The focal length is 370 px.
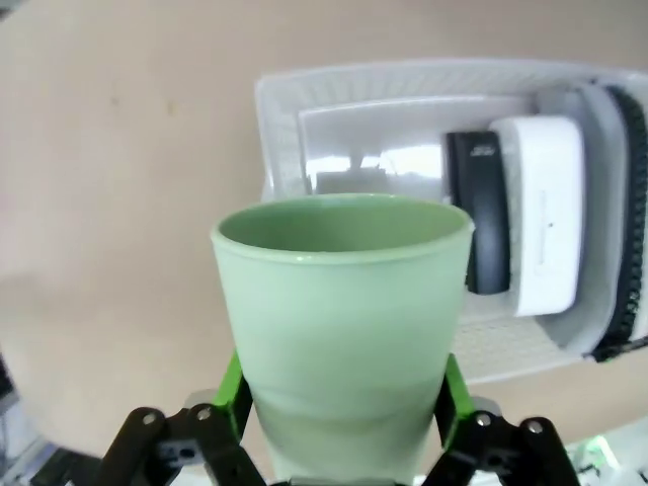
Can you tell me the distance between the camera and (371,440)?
0.096 metres

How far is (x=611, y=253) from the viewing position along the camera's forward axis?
0.583ft

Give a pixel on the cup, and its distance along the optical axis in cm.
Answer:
(342, 320), 7.9 cm

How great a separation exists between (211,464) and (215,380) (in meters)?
0.277

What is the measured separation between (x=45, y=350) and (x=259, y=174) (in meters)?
0.364

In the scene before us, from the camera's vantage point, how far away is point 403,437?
0.330ft

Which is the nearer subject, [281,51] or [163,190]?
[281,51]

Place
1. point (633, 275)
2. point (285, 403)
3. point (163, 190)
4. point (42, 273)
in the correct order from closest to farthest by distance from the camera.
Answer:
point (285, 403), point (633, 275), point (163, 190), point (42, 273)

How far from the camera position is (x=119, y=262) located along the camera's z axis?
31.1 centimetres

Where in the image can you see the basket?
[284,112]

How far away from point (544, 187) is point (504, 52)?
0.127 meters

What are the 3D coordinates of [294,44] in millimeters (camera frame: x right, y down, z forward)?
(-24, -161, 252)

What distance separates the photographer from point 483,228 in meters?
0.231

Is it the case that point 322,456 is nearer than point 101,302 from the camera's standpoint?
Yes

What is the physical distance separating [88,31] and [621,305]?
19.32 inches

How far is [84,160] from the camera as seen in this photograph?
288 mm

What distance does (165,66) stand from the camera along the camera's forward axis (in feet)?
0.859

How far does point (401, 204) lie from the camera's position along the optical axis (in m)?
0.127

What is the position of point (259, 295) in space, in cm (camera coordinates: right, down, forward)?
(-1.5, 1.0, 8.3)
